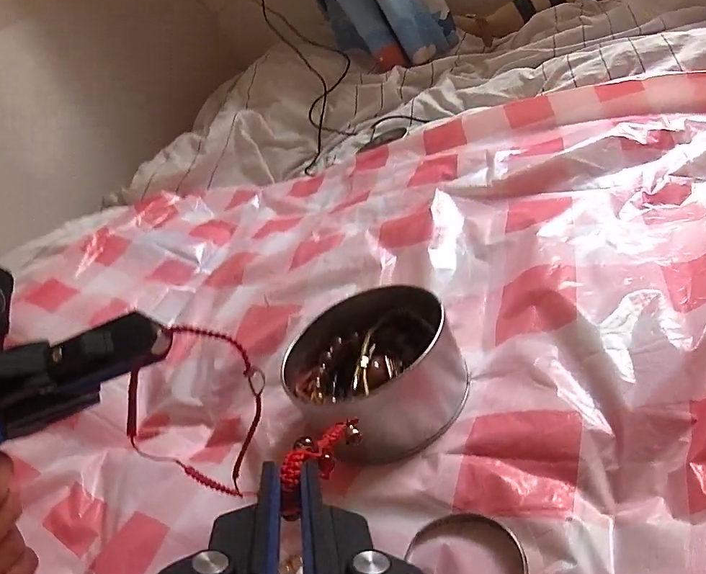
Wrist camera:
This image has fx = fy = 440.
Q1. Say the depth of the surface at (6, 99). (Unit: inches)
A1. That's 25.6 in.

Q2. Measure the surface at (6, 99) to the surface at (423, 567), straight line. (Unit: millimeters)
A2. ~1023 mm

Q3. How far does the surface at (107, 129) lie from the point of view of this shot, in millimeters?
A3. It's about 837 mm away.

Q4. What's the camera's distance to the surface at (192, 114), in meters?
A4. 1.015 m or so.

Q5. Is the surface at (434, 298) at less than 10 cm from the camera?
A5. no

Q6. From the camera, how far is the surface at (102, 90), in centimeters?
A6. About 83.1 cm from the camera.

